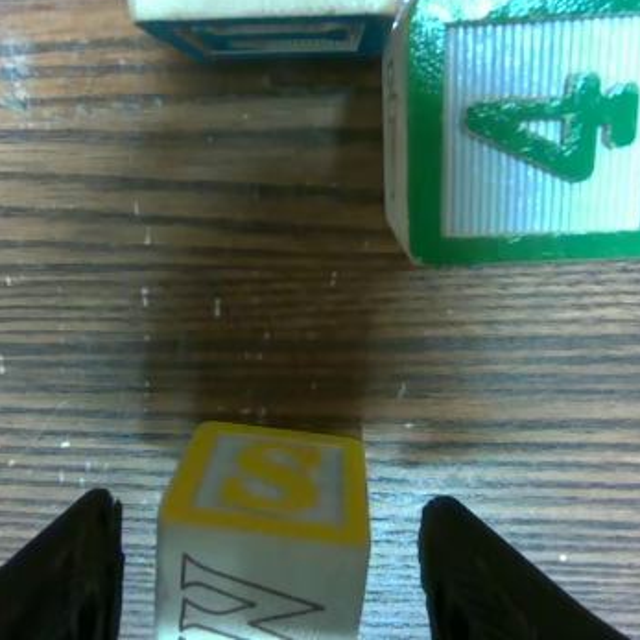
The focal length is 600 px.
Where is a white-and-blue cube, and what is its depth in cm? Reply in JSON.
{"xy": [262, 4], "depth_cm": 6.3}
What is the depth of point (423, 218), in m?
0.067
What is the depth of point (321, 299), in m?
0.102
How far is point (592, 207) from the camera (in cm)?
6.6
